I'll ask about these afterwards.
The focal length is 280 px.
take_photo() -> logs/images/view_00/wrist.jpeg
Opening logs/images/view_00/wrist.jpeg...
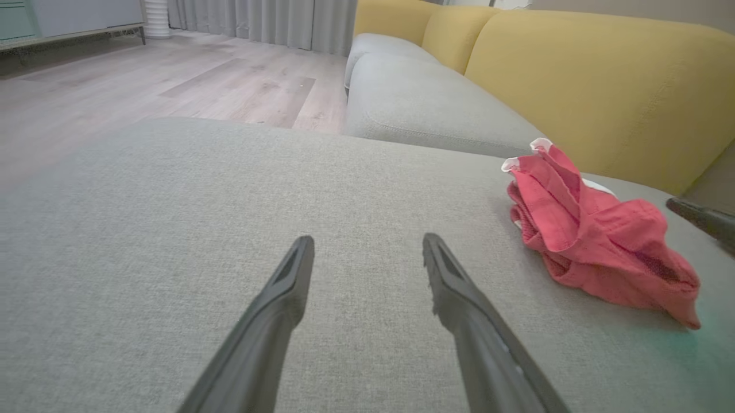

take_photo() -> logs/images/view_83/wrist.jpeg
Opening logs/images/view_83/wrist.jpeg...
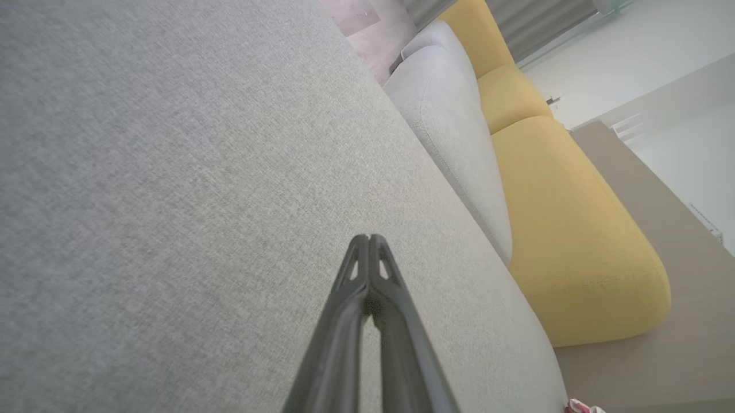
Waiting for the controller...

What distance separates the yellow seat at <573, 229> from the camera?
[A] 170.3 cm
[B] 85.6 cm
B
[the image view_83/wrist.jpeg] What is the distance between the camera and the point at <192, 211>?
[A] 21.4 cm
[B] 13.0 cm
B
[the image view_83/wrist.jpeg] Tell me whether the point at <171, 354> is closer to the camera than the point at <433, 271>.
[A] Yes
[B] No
A
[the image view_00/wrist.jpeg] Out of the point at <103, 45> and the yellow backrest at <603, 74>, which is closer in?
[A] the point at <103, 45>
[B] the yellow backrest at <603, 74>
B
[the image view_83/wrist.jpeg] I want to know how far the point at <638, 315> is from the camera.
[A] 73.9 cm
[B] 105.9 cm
A
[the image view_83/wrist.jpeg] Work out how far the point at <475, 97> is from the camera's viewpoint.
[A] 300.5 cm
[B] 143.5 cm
B
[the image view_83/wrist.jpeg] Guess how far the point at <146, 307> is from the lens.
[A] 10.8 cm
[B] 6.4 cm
A
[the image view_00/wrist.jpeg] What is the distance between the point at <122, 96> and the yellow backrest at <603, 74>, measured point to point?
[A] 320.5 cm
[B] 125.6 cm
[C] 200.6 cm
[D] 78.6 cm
C
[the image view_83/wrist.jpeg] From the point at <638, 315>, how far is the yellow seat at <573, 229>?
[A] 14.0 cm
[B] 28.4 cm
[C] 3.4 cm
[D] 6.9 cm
B
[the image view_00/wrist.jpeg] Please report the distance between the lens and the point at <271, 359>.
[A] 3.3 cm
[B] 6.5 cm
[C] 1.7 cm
B
